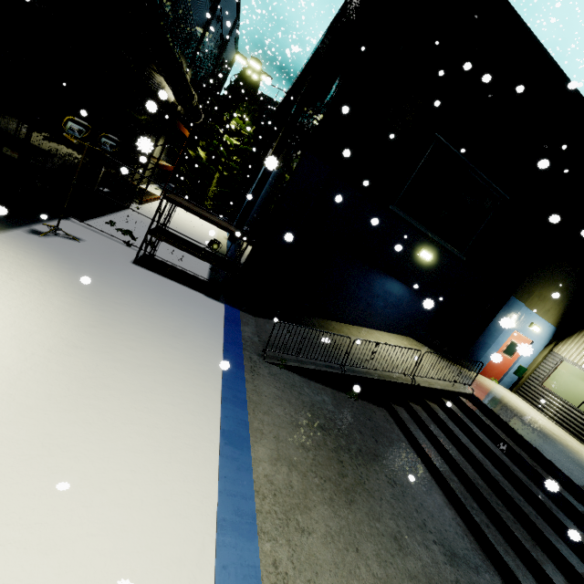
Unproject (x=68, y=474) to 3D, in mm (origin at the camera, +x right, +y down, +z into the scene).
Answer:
(-2216, 1808, 2900)

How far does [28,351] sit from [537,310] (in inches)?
651

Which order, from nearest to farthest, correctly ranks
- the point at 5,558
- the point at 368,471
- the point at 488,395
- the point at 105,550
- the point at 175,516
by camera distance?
the point at 5,558
the point at 105,550
the point at 175,516
the point at 368,471
the point at 488,395

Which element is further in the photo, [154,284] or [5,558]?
[154,284]

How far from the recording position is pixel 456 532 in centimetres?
519

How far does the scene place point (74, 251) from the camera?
6941 millimetres

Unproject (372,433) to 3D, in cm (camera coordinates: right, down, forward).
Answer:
(185, 325, 669)

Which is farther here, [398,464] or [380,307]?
[380,307]

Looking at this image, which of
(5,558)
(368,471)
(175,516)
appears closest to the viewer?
(5,558)

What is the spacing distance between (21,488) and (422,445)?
728 centimetres

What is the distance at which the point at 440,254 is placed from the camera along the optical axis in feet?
36.0

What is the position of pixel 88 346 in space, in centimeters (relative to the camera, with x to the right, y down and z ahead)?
(-316, 84, 452)

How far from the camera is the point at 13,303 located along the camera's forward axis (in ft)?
14.7

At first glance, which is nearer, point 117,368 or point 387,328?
point 117,368

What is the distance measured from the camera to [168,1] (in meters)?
11.5

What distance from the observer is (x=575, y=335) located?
12852 mm

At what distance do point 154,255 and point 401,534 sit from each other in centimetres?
906

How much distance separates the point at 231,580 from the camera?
9.23ft

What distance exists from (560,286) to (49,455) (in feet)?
55.3

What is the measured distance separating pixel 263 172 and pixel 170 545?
1764 centimetres

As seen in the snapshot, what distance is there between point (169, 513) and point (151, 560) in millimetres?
441

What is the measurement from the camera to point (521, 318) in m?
12.6

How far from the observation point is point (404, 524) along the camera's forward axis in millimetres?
4695
